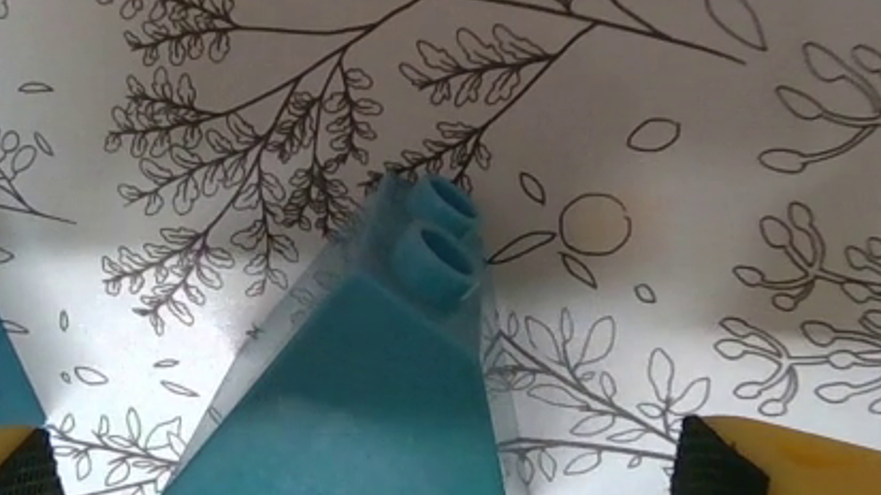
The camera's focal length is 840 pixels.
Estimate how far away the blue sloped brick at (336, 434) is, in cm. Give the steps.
True size ≈ 3.4 cm
Opposite edges: (181, 457), (490, 412)
Size in the image = √((490 − 181)² + (457 − 412)²) = 312 px
Distance from the camera = focal length × true size / size in the image = 840 × 3.4 / 312 = 9.2 cm
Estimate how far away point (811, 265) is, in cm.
10.5
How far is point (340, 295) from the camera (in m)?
0.082
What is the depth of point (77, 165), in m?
0.117
